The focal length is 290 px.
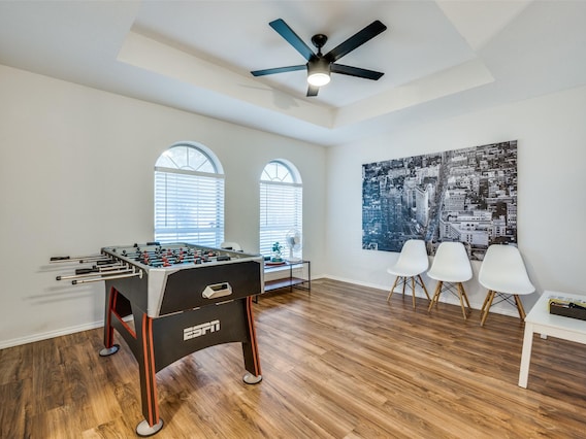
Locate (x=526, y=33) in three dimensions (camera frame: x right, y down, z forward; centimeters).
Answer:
(172, -138, 223)

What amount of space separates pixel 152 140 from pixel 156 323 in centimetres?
250

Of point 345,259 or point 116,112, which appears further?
point 345,259

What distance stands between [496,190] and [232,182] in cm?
345

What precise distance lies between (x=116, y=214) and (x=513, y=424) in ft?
12.3

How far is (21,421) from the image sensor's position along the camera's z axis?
160 cm

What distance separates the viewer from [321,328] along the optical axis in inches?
122

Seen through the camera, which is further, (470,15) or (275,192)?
(275,192)

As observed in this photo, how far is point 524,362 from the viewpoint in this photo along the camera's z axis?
2.12 m

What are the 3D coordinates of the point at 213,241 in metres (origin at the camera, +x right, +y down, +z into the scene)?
(-1.17, 0.32, 4.11)

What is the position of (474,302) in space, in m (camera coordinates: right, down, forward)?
(2.33, 1.07, 3.86)

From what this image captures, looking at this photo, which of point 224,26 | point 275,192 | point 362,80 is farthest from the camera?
point 275,192

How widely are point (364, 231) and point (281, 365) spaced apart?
3.14 m

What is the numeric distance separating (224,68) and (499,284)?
3.87 metres

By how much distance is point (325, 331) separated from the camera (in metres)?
3.01

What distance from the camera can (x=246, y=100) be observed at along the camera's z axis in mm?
3392

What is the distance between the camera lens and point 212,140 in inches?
156

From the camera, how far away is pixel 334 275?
18.1 feet

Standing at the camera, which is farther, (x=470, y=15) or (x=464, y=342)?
(x=464, y=342)

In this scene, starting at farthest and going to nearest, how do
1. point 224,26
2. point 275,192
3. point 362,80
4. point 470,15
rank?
1. point 275,192
2. point 362,80
3. point 224,26
4. point 470,15

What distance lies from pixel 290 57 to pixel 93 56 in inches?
71.3

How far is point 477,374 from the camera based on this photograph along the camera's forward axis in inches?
89.0

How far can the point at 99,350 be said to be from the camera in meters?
2.47
